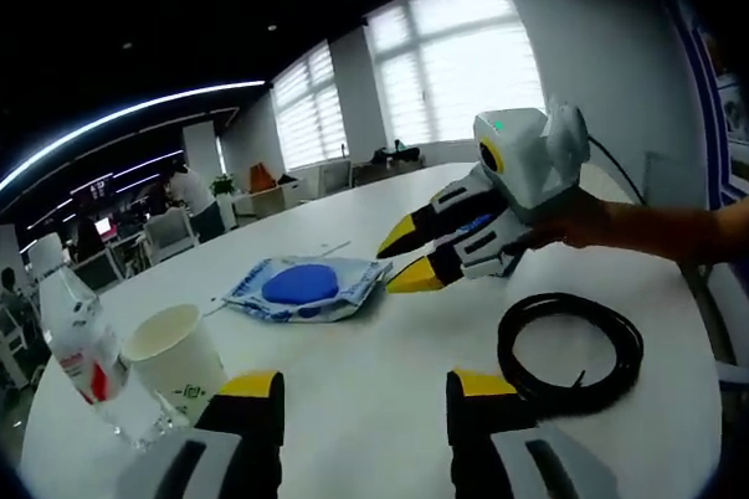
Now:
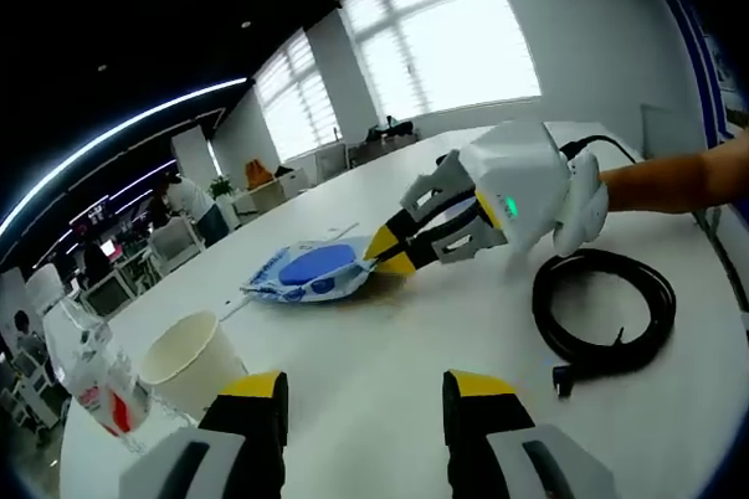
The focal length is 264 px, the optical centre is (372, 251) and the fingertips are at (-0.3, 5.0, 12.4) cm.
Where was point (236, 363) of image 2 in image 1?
[214, 357]
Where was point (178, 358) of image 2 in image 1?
[160, 341]
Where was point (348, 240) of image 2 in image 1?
[333, 260]
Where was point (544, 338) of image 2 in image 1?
[505, 375]
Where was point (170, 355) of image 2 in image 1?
[153, 338]
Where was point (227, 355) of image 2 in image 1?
[207, 348]
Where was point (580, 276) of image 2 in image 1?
[551, 318]
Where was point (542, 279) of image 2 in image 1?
[510, 319]
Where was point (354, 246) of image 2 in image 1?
[336, 268]
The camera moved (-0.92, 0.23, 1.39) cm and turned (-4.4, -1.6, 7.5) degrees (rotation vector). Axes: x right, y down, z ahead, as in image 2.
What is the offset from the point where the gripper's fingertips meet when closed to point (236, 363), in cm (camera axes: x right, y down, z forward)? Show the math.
Same point in image 1: (214, 357)
Lens distortion: too large to triangulate
Depth by eye ≈ 14.4 cm
Right of the camera ≈ -8.9 cm
Down from the camera ≈ 7.3 cm
From the fingertips = (right, down, depth) - fingertips = (-8.9, 7.3, 14.4) - (-0.3, 5.0, 12.4) = (-8.6, 2.3, 2.0) cm
Between the fingers? no
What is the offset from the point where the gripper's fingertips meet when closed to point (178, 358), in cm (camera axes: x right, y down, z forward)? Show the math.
Same point in image 1: (160, 341)
Lens distortion: too large to triangulate
Depth by eye ≈ 13.8 cm
Right of the camera ≈ -13.9 cm
Down from the camera ≈ 7.6 cm
From the fingertips = (right, down, depth) - fingertips = (-13.9, 7.6, 13.8) - (-0.3, 5.0, 12.4) = (-13.6, 2.6, 1.4) cm
Between the fingers? no
